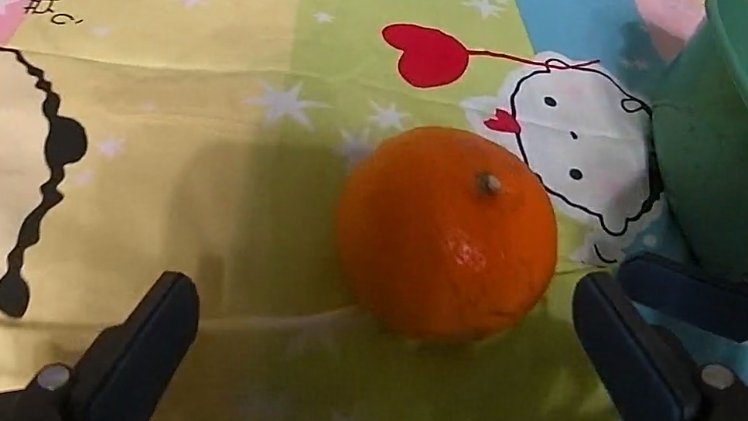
<question>Someone wants to drag the small orange seen at (449, 231) to the green plastic bowl seen at (745, 97). Do they drag it right or left in the picture?</question>
<answer>right</answer>
<question>which way does the green plastic bowl seen at (745, 97) move in the image to get to the small orange seen at (449, 231), up or down?</question>
<answer>down</answer>
<question>Is the small orange seen at (449, 231) less than 0.03 meters in width? Reply YES or NO.</question>
<answer>NO</answer>
